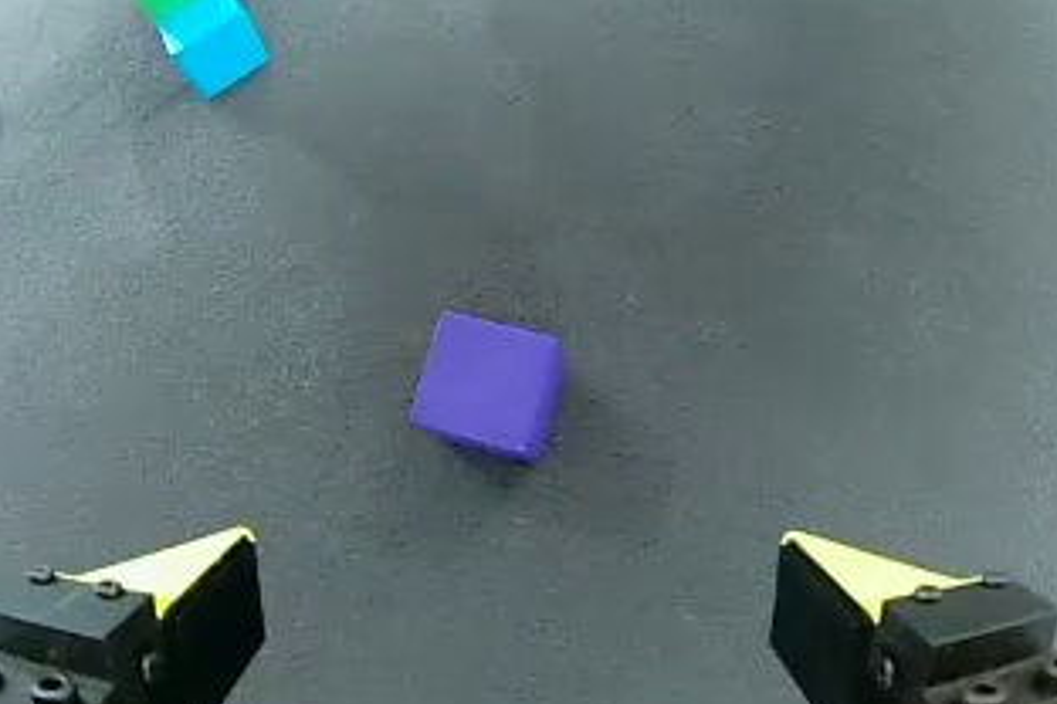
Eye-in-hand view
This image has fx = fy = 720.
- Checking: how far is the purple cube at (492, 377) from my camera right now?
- The purple cube at (492, 377) has a depth from the camera of 17.3 cm.
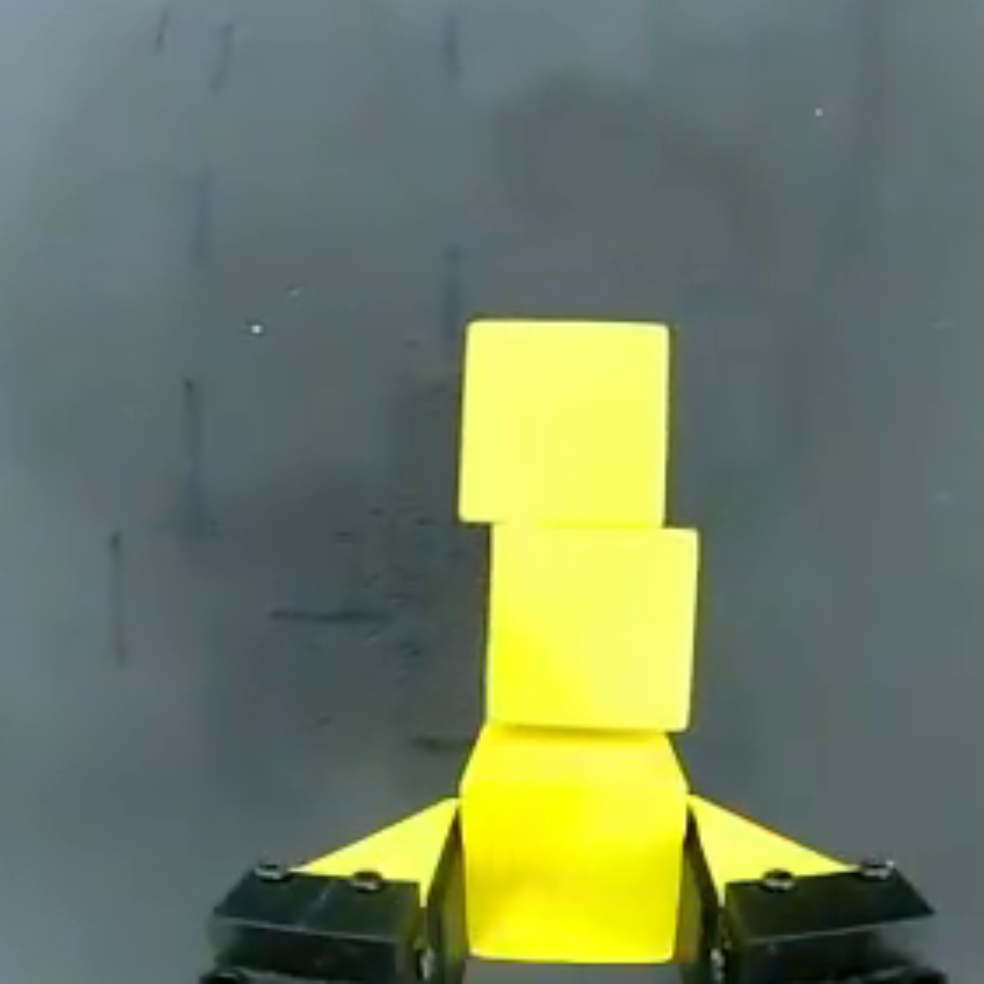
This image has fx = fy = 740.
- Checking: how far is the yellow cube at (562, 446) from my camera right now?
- The yellow cube at (562, 446) has a depth from the camera of 10.7 cm.
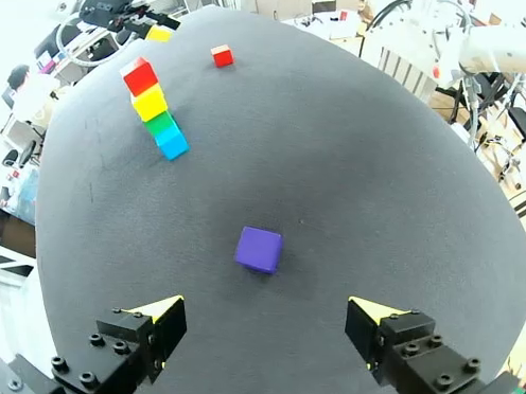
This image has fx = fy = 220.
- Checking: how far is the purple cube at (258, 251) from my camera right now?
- The purple cube at (258, 251) has a depth from the camera of 17.2 cm.
